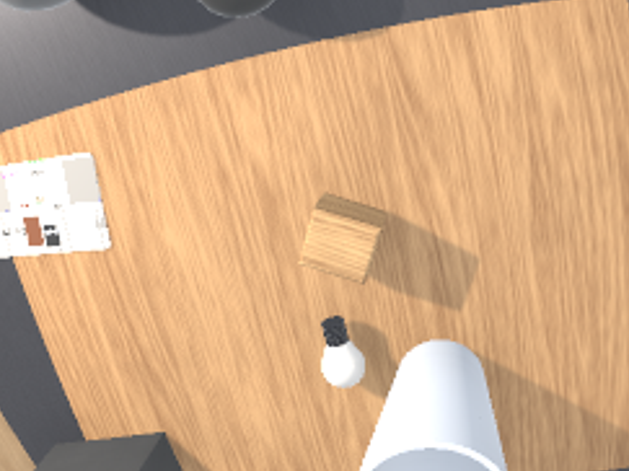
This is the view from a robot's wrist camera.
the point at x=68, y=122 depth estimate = 13.5 inches
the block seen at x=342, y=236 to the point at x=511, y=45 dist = 4.5 inches
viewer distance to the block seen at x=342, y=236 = 11.8 inches
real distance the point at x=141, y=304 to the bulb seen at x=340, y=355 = 4.6 inches
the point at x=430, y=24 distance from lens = 11.5 inches
